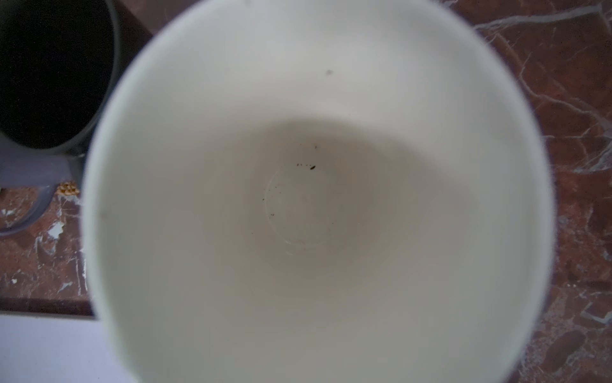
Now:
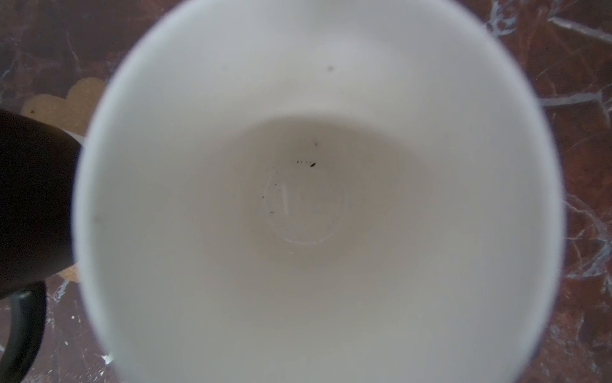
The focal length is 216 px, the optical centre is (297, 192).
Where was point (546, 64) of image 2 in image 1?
out of view
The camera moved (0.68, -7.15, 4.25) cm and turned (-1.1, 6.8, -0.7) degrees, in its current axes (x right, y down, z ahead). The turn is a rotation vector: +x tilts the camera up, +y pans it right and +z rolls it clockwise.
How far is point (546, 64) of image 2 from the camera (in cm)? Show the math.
In image 1: out of view, so can't triangulate
Depth by eye ≈ 14.7 cm
